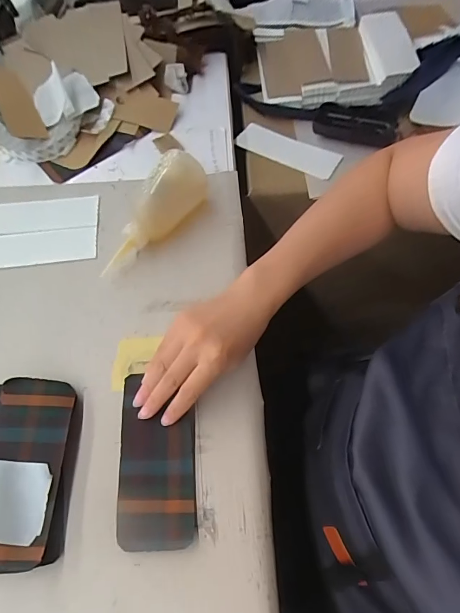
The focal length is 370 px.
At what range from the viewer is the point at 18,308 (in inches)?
16.66

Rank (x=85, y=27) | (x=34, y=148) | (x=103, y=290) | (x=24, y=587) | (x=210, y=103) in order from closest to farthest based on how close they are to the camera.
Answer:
(x=24, y=587) → (x=103, y=290) → (x=34, y=148) → (x=210, y=103) → (x=85, y=27)

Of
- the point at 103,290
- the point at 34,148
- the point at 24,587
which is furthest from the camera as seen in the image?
the point at 34,148

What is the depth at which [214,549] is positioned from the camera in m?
0.29

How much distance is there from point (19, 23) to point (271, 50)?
0.43 meters

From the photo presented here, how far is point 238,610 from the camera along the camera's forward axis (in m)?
0.27

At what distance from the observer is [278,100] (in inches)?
24.19

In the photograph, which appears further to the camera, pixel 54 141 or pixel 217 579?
pixel 54 141

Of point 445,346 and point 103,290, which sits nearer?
point 445,346

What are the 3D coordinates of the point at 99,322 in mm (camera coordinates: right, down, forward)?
(-151, 21, 410)

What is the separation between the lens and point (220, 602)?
27.4 cm

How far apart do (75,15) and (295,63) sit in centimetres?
39.4

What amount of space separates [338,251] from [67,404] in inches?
12.79

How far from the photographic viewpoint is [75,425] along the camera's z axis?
34.1cm

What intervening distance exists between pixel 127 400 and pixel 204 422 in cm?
8.4

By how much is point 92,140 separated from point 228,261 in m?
0.28

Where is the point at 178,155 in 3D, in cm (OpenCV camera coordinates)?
(-6.2, -16.6, 44.4)

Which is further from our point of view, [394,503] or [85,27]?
[85,27]

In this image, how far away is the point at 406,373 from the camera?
323 mm

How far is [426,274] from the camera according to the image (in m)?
0.77

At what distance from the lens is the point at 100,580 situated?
0.28m

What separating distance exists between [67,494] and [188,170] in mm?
376

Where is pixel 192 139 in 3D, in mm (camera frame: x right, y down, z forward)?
(-60, -241, 588)
